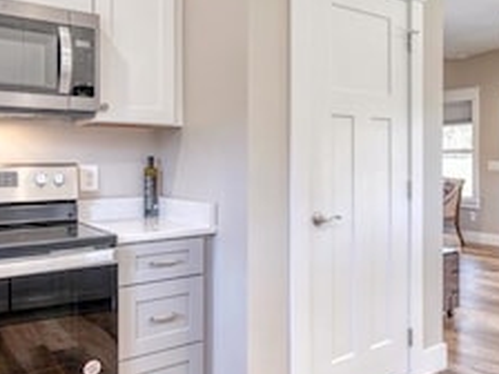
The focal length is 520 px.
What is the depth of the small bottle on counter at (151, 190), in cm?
256.2
